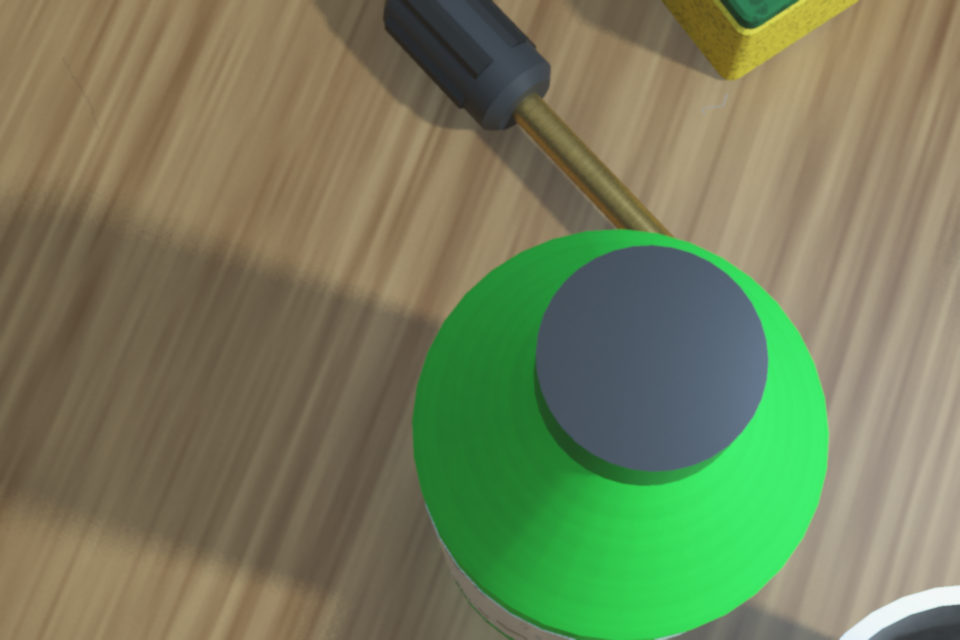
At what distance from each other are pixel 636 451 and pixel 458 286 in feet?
0.600

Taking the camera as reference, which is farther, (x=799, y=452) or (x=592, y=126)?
(x=592, y=126)

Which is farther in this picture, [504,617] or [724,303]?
[504,617]

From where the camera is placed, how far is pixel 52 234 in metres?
0.368

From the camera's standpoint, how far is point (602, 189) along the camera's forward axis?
0.352 m

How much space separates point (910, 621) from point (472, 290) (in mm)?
105

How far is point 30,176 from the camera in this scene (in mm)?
372

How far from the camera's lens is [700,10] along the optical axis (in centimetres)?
36.2

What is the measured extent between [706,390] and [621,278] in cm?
1.8

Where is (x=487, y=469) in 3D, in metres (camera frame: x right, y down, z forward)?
(0.001, 0.022, 0.219)

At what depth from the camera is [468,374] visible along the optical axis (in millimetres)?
225

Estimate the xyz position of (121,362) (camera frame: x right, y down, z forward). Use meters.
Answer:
(-0.089, 0.011, 0.360)

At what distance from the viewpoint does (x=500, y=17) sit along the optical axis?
14.08 inches

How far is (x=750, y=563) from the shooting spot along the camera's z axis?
0.224 meters

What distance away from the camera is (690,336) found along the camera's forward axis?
188 mm

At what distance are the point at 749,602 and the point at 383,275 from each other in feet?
0.391

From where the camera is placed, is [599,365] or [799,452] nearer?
[599,365]
